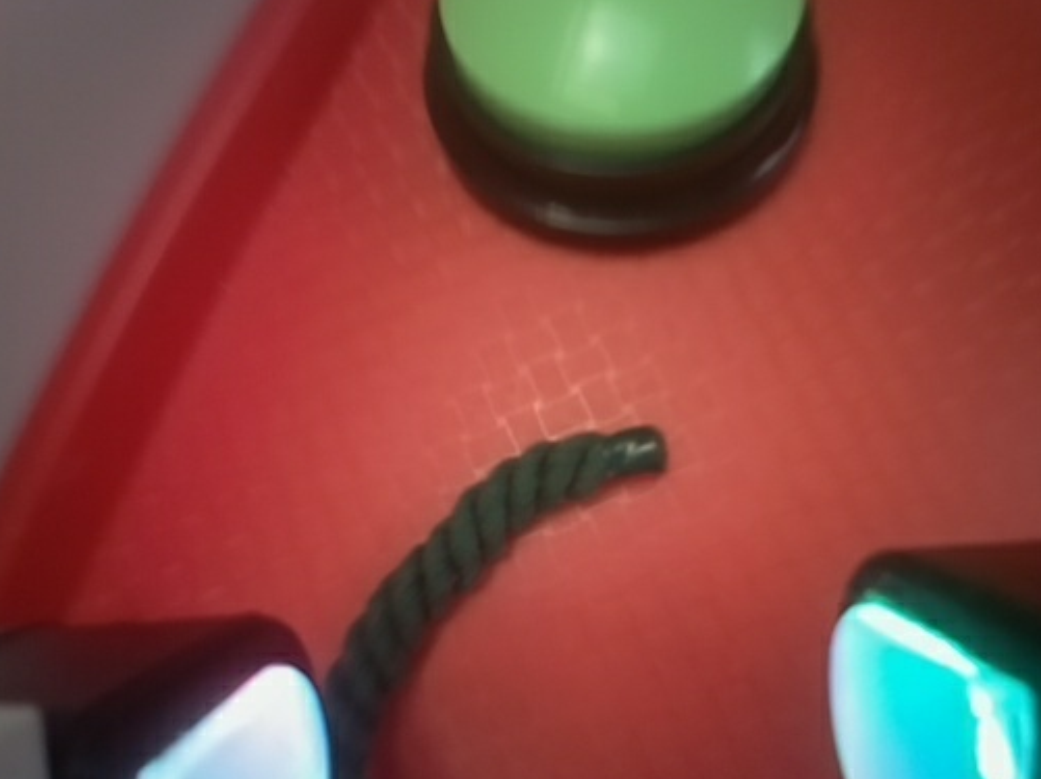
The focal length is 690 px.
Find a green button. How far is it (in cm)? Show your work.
Position in the image: (614, 30)
Opposite edges: (445, 31), (796, 31)
Apparent size = 796 - 445 = 351 px
Real size: about 6.7 cm
Depth = focal length * real size / apparent size = 690 * 6.7 / 351 = 13.2 cm
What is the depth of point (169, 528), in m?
0.143
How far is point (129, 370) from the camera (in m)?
0.141
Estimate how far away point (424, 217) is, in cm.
15.7
